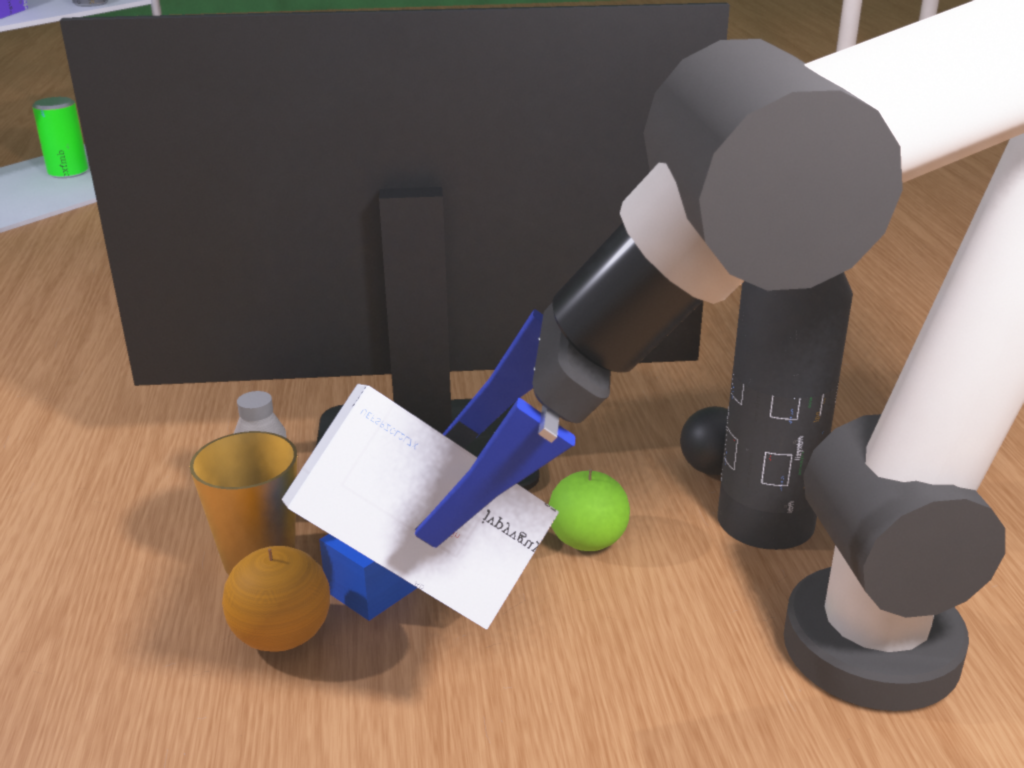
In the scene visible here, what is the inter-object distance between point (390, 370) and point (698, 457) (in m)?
0.306

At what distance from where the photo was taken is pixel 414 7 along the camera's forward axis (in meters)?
3.139

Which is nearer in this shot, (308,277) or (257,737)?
(257,737)

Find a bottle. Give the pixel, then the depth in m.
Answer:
(780,408), 0.891 m

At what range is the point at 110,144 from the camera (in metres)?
0.923

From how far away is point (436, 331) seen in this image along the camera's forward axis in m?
1.005

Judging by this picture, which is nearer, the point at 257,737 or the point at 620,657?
the point at 257,737

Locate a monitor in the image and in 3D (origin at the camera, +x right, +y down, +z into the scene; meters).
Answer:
(365, 182), at (-0.129, -0.177, 0.957)

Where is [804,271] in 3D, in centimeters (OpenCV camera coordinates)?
(14.6, -5.6, 54.4)

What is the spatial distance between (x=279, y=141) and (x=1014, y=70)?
0.593 m

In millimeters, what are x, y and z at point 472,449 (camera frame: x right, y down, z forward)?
(-39, 65, 1087)

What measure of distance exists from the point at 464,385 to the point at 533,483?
0.215 m

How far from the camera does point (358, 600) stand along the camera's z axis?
0.883 m

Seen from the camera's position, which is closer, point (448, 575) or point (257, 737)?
point (448, 575)

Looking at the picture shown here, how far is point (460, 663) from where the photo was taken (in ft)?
2.762

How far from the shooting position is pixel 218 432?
1137mm

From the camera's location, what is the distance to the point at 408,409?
104.4 cm

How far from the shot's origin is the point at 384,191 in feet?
3.129

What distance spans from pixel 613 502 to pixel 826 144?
0.473m
